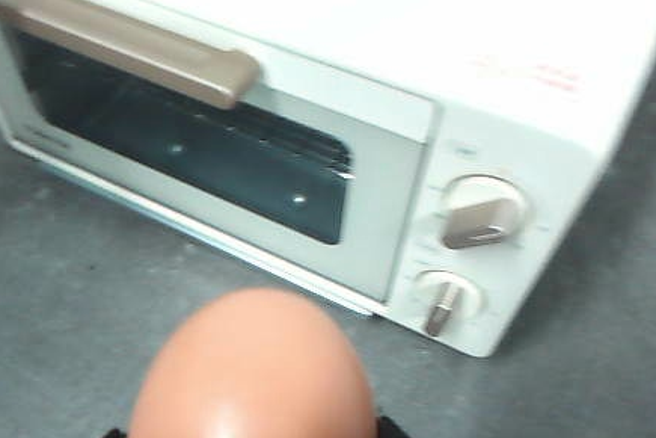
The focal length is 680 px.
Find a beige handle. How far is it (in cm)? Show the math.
Location: (213, 76)
Opposite edges: (115, 67), (132, 18)
Size in pixels = √((132 - 115)² + (67 - 18)²) = 52 px
Actual size ≈ 2.4 cm
Depth = focal length × actual size / size in pixels = 680 × 2.4 / 52 = 31.4 cm
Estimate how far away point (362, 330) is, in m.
0.437
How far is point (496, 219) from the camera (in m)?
0.280
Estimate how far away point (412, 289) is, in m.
0.371
